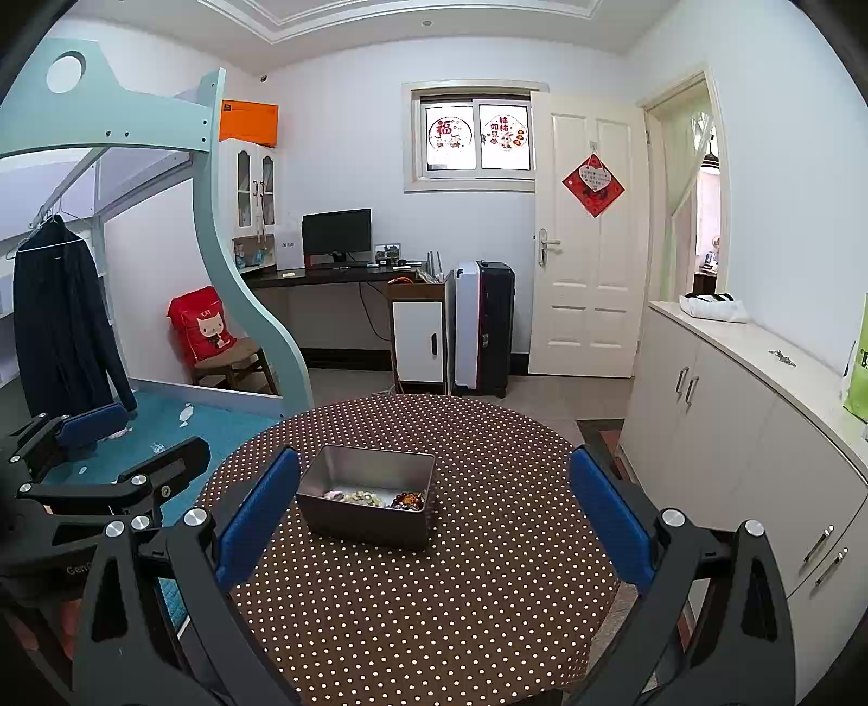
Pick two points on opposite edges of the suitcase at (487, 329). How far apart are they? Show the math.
Real span ≈ 32.1 cm
Edges: (455, 328), (511, 330)
Span in the image = √((511 - 455)² + (330 - 328)²) = 56 px
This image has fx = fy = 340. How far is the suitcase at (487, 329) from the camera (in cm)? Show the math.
Distance = focal length × real span / span in the image = 340 × 32.1 / 56 = 194.9 cm
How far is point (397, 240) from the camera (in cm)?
219.4
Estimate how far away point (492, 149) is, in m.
2.01
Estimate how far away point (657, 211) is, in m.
1.74
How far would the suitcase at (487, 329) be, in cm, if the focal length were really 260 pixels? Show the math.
Distance = focal length × real span / span in the image = 260 × 32.1 / 56 = 149.0 cm
